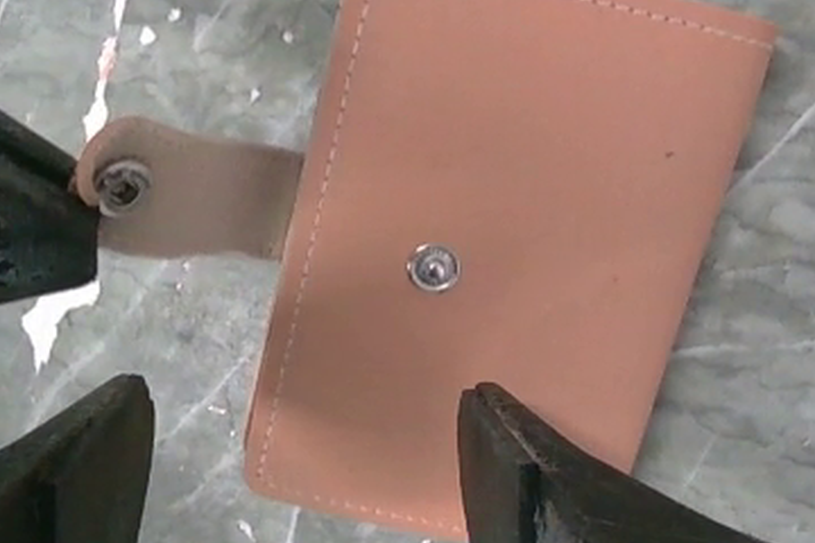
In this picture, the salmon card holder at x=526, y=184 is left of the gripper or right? Right
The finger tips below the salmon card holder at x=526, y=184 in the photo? Yes
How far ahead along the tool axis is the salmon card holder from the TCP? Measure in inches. 1.1 inches
